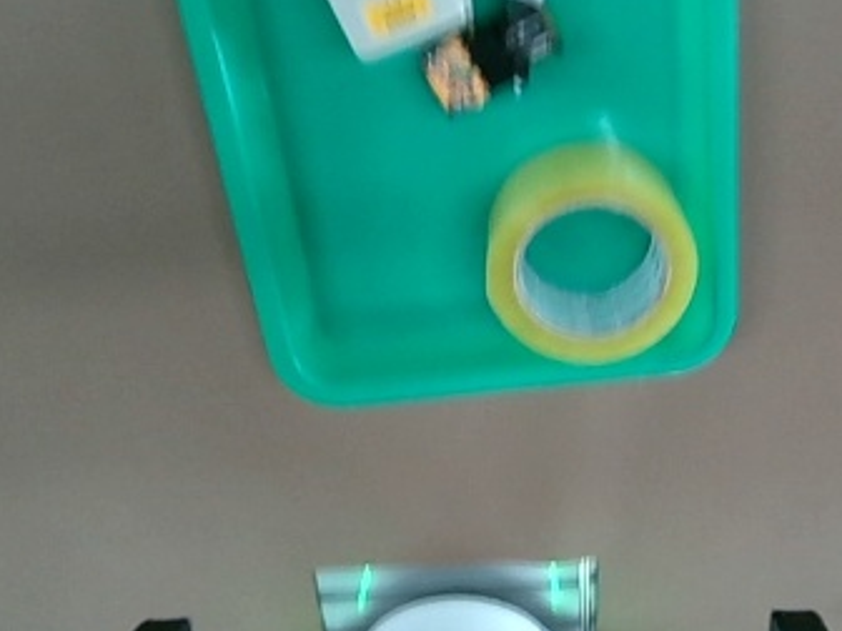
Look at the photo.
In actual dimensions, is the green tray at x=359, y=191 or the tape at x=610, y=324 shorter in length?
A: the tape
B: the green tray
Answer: A
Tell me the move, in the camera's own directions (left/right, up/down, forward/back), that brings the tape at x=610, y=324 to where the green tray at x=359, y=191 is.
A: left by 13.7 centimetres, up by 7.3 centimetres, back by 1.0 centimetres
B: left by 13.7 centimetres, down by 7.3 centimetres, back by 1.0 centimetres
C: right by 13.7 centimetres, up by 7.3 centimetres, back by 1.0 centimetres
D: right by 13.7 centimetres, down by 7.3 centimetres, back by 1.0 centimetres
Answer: A
